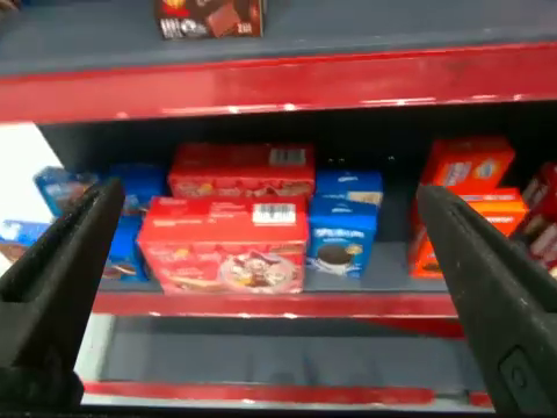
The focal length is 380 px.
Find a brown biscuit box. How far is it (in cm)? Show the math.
Location: (190, 19)
Edge pixels: (157, 19), (262, 19)
Apparent span = 262 - 157 = 105 px
Real span ~ 9.1 cm
Distance = focal length * real span / apparent span = 380 * 9.1 / 105 = 32.9 cm
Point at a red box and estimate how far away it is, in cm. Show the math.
Location: (222, 244)
Edge pixels: (139, 245), (305, 245)
Apparent span = 305 - 139 = 166 px
Real span ~ 23.9 cm
Distance = focal length * real span / apparent span = 380 * 23.9 / 166 = 54.7 cm
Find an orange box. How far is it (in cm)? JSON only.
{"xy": [500, 207], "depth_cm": 49.8}
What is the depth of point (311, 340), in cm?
102.6
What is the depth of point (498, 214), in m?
0.49
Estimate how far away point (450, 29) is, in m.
0.30
